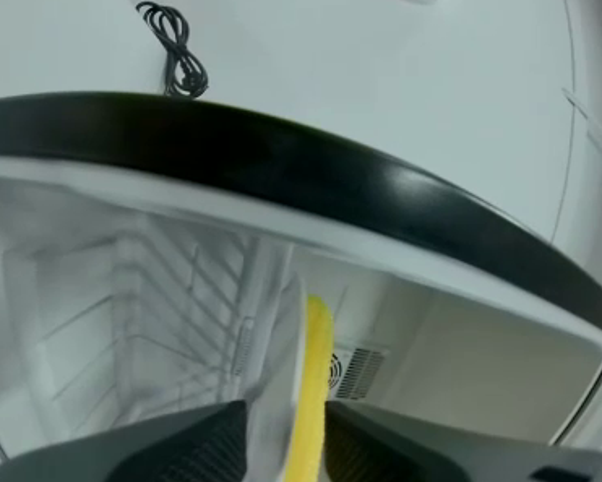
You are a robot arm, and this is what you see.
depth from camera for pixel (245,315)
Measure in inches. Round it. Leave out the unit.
11
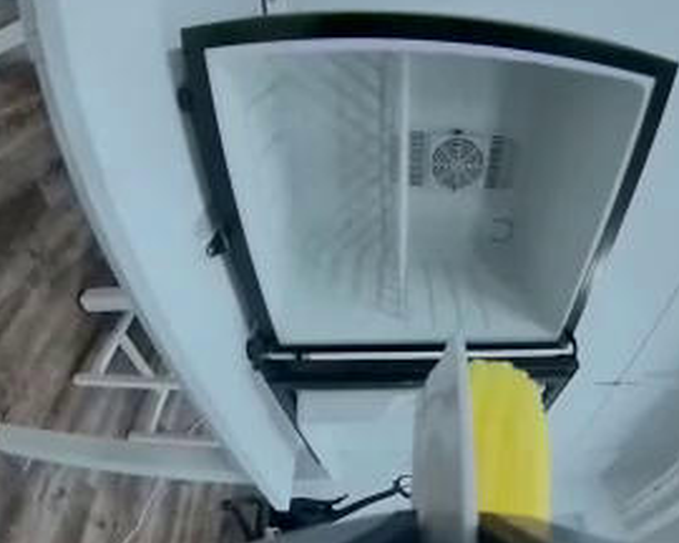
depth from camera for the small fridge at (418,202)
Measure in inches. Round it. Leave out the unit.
24
